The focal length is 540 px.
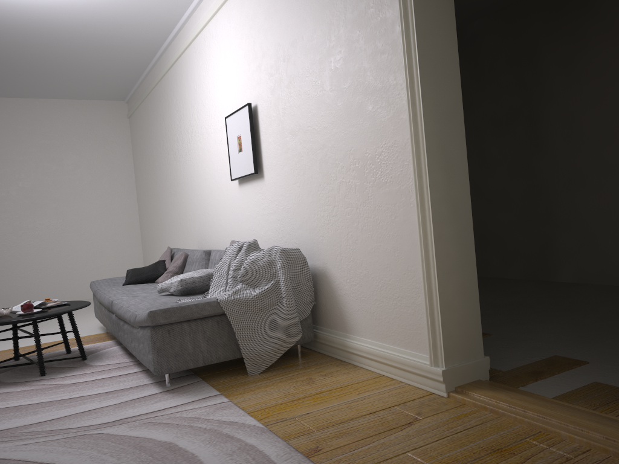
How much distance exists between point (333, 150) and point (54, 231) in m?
6.69

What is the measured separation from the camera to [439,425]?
231 cm

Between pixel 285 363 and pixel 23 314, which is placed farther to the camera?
pixel 23 314

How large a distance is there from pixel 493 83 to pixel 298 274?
4201 mm

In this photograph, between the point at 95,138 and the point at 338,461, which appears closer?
the point at 338,461

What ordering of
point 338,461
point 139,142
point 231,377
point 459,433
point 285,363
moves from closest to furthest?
point 338,461 < point 459,433 < point 231,377 < point 285,363 < point 139,142

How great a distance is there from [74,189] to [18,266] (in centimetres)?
143

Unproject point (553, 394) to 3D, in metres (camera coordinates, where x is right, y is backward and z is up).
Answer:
(1.07, -2.57, -0.78)

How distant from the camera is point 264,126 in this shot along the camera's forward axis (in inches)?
167

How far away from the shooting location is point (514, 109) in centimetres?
626

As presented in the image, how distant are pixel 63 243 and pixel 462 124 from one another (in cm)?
759

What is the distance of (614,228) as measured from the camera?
5348mm

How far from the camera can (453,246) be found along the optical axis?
2.69 meters

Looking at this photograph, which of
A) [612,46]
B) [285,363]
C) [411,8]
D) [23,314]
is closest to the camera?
[411,8]

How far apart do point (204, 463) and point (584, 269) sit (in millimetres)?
4804

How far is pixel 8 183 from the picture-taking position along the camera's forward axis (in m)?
8.12

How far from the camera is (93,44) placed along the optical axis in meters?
6.25

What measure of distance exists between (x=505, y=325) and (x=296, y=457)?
8.13ft

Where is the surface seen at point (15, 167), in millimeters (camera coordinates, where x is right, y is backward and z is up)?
(-4816, -8174, 992)

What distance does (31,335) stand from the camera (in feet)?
12.7

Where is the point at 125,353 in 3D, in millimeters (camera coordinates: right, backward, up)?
(-1626, -4240, -960)

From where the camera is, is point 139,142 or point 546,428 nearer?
point 546,428

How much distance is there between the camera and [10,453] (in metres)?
2.41
